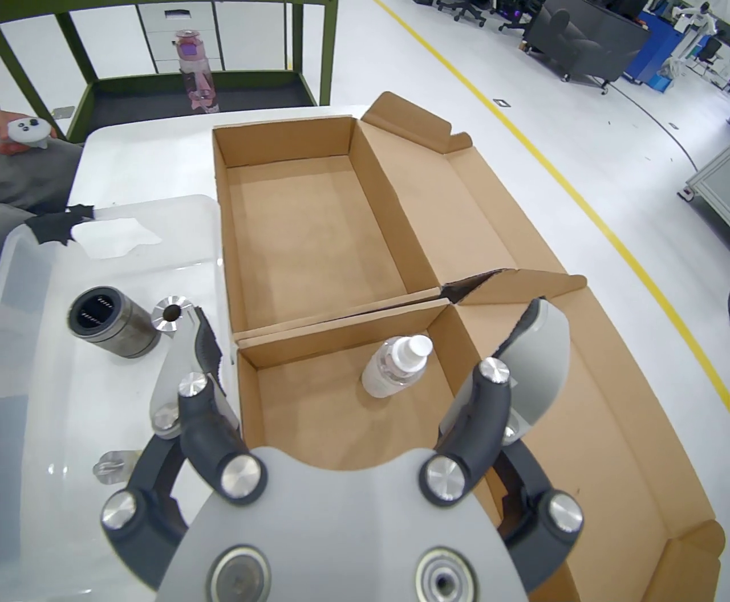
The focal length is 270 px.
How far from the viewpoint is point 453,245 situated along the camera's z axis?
344 mm

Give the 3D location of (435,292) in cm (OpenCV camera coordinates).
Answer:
(8.2, 0.3, 28.7)

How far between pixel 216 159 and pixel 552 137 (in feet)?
7.942

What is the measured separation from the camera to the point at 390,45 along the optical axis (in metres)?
2.270

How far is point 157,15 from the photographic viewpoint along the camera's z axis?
1226 mm

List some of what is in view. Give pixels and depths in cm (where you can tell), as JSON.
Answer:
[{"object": "clear plastic bin", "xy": [113, 212]}, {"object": "black linear bearing", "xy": [110, 323], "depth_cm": 23.4}, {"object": "small white bottle", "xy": [393, 368], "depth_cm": 20.5}]

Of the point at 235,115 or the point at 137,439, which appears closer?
the point at 137,439

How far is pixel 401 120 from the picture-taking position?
0.450 m

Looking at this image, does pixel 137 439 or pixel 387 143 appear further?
pixel 387 143

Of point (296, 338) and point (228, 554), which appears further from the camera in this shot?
point (296, 338)

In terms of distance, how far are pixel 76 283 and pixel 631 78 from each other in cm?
565.1

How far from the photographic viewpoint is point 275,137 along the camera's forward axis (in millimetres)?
414

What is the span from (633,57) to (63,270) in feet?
15.552

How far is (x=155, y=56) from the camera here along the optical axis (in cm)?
137.6

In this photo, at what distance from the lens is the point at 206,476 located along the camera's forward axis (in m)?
0.064

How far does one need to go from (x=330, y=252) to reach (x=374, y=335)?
137 millimetres

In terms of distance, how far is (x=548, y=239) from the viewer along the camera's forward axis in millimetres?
1344

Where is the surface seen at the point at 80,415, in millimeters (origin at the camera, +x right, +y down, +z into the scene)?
(-280, 128, 256)
